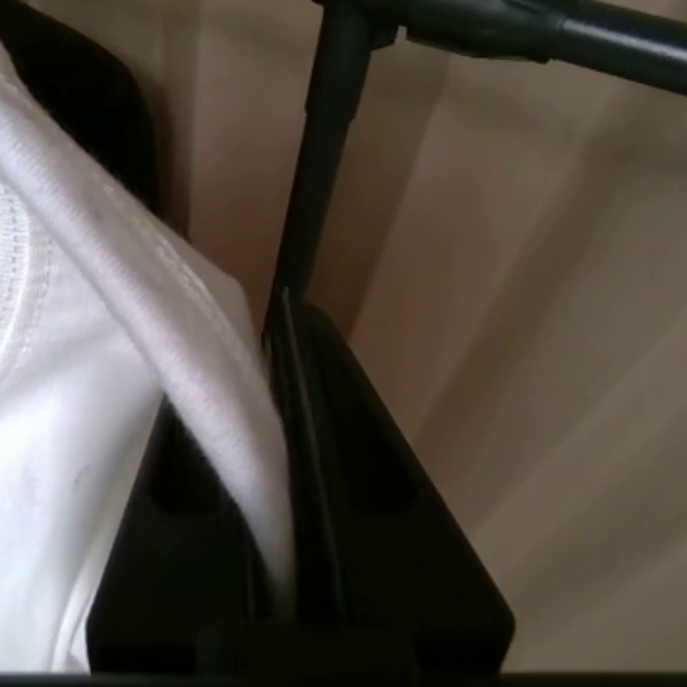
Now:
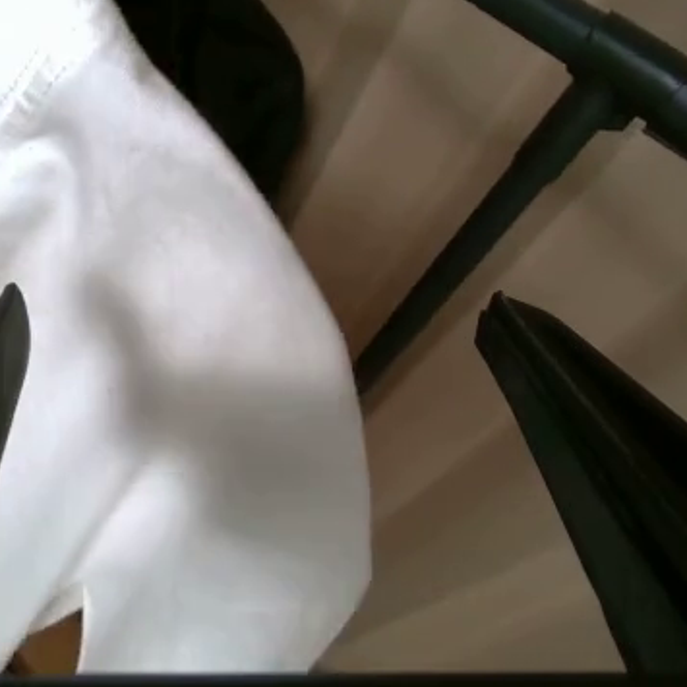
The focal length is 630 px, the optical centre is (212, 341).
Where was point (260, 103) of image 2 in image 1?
[94, 122]
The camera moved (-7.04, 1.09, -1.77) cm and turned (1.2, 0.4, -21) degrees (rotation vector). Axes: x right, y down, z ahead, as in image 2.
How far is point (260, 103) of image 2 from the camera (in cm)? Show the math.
Match in image 1: (94, 122)
Lens distortion: small
Corrected for the turn = (94, 122) rotated by (-1.2, -0.4, 21) degrees = (174, 108)
Parallax in x = 174 - 260 = -86 px
Pixels from centre = 174 - 212 = -38 px
Depth = (focal length * move right - pixels from centre * move ahead) / parallax = (630 * (-7.04) - (-38) * (-1.77)) / (-86) = (-4435.2 - 67.26) / (-86) = -4502.46 / (-86) = 52.4 cm
